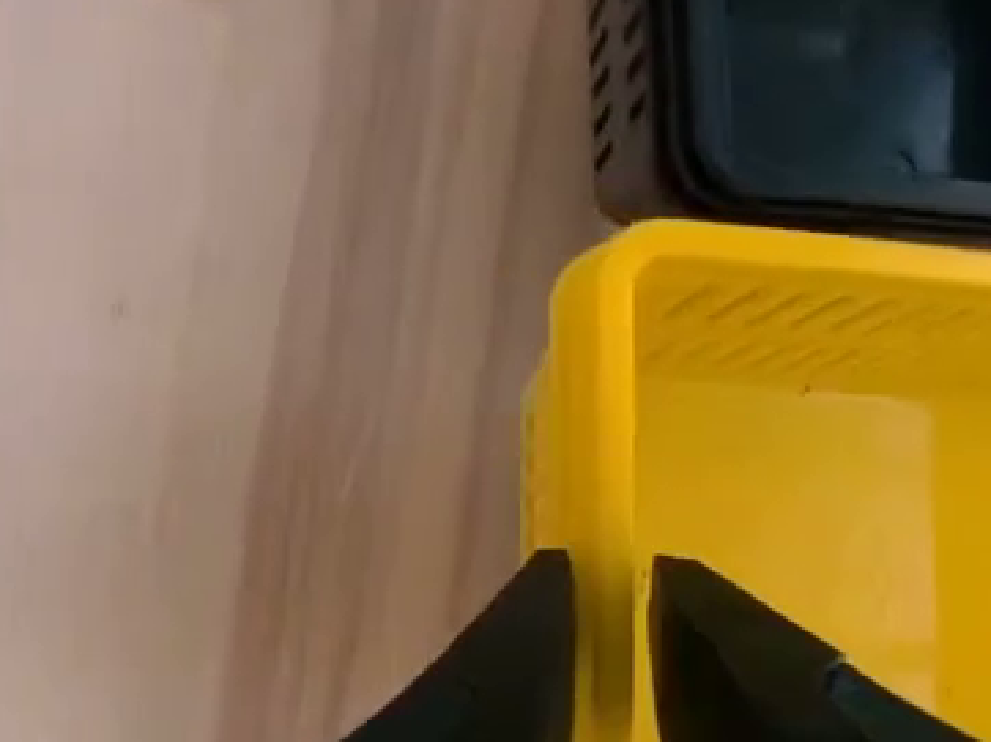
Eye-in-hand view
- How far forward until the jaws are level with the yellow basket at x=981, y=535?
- 8.3 cm forward.
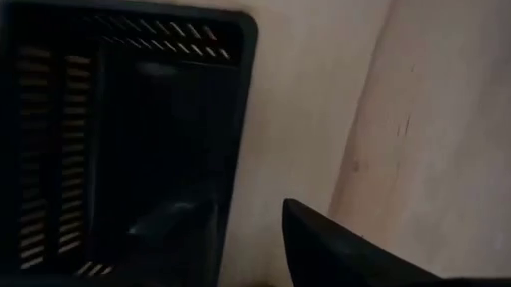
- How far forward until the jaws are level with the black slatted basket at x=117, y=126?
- 9.3 cm forward.
